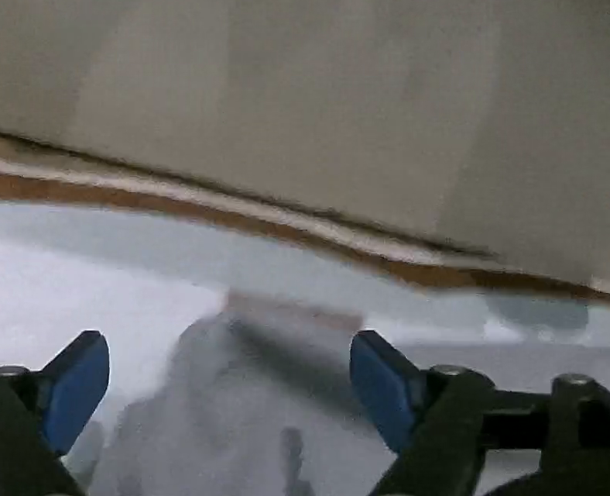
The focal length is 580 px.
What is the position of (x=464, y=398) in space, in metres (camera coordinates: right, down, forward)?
(0.030, 0.028, 0.102)

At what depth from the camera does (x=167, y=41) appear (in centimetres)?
28.8

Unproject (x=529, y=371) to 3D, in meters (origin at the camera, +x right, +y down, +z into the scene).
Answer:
(0.115, 0.063, 0.274)

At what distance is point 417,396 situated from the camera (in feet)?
0.370

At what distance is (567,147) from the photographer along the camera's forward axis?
0.335 metres

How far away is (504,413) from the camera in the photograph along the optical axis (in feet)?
0.321

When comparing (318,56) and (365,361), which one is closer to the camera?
(365,361)

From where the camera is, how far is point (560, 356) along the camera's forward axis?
291 mm

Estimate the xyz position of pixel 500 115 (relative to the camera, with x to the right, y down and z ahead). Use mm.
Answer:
(116, -76, 321)

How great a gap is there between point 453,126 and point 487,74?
0.127ft

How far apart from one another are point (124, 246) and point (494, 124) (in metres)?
0.219

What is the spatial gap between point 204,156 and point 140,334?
0.398 ft

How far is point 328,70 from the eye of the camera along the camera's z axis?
0.992 feet

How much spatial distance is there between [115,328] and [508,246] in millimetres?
244

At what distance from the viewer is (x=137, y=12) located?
0.276 m

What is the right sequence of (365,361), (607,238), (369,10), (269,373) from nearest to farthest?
(365,361) → (269,373) → (369,10) → (607,238)

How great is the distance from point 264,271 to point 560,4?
211mm

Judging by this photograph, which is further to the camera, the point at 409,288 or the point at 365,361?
the point at 409,288

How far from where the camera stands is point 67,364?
0.116m

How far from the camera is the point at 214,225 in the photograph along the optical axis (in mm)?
283

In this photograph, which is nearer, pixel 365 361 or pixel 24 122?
pixel 365 361

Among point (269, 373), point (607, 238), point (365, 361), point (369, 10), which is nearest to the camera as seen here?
point (365, 361)

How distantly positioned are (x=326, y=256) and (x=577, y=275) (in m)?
0.186
